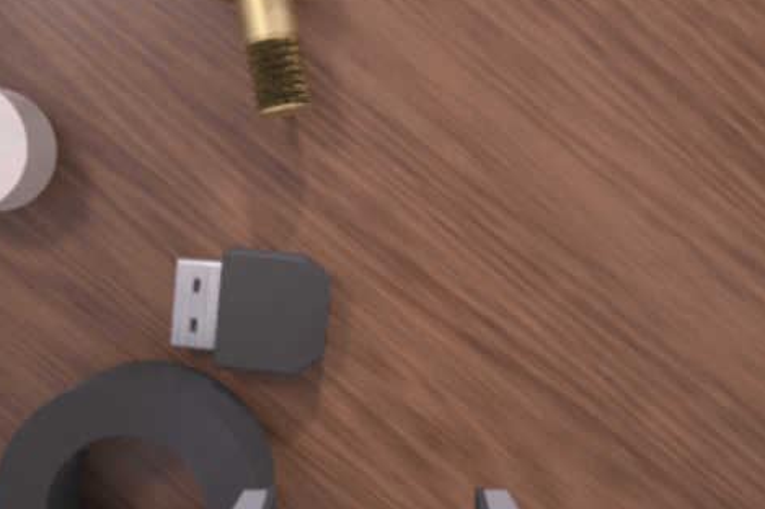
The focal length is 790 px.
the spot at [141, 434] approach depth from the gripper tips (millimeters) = 6
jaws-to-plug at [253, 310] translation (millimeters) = 25 left, 34 up, 19 forward
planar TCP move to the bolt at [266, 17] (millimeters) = 21 left, 93 up
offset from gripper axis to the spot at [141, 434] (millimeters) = 46 left, 12 up
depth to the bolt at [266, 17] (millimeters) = 154
